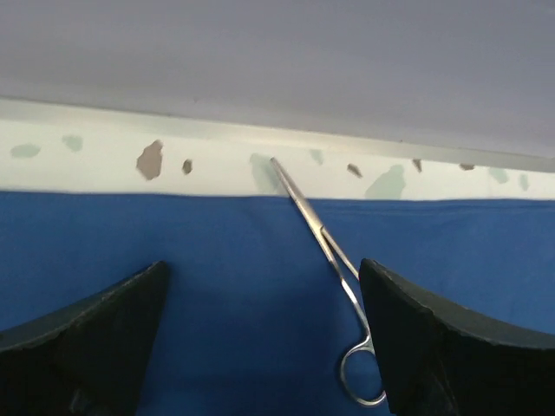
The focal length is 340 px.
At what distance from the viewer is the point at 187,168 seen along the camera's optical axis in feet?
0.56

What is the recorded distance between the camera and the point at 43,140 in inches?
6.17

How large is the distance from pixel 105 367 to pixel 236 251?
77 millimetres

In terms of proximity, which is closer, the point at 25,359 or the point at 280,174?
the point at 25,359

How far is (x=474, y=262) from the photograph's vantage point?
191 mm

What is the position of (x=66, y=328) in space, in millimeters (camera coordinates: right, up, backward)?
(-52, -28, -80)

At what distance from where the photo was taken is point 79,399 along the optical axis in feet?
0.27

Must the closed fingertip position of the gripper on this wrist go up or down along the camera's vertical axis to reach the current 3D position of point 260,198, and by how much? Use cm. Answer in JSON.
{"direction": "up", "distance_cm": 3.0}

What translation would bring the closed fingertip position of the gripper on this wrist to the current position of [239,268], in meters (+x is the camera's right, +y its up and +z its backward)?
(-0.012, -0.003, -0.011)

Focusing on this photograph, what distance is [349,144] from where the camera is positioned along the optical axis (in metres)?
0.20

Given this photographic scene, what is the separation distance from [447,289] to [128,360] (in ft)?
0.52

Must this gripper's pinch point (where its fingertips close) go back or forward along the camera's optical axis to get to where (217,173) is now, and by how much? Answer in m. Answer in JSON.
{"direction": "forward", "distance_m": 0.024}

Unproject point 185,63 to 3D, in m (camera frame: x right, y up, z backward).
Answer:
(-0.049, 0.074, -0.168)

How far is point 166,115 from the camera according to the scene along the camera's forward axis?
17.7cm

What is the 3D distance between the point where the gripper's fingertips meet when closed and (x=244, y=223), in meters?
0.03

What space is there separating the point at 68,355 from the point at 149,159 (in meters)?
0.11

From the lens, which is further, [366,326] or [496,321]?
[366,326]

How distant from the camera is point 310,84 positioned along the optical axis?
0.18 m

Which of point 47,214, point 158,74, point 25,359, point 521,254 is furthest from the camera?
point 521,254

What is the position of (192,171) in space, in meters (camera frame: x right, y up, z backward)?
(-0.045, 0.020, -0.170)

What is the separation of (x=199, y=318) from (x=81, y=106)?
12.0cm

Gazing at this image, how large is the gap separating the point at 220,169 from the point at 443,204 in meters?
0.13

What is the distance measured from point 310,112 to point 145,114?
3.55 inches

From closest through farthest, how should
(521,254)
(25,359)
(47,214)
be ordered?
(25,359) < (47,214) < (521,254)

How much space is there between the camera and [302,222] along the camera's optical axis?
173mm

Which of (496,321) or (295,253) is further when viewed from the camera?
(295,253)

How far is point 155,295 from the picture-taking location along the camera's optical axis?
132mm
